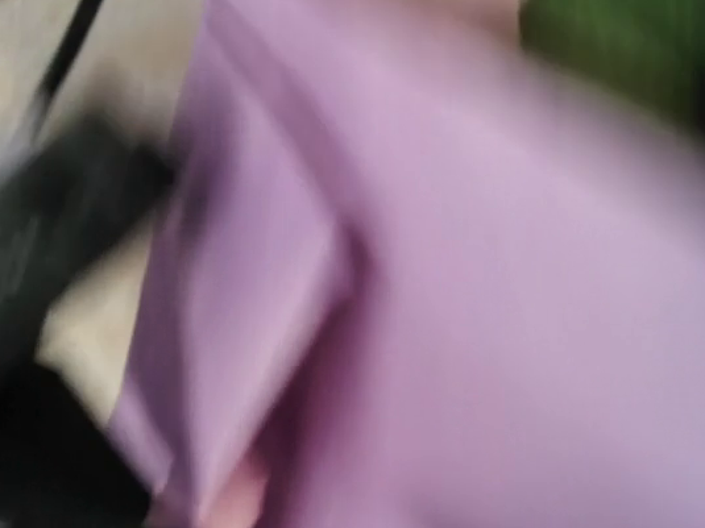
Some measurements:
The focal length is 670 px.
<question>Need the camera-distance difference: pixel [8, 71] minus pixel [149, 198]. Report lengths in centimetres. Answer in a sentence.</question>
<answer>That's about 30.5 cm.</answer>
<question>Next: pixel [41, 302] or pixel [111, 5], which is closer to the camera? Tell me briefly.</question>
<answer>Closer: pixel [41, 302]</answer>
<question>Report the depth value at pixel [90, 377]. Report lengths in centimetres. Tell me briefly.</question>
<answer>Roughly 28.0 cm.</answer>
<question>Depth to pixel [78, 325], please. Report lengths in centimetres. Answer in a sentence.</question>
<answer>It's roughly 29.5 cm from the lens.</answer>
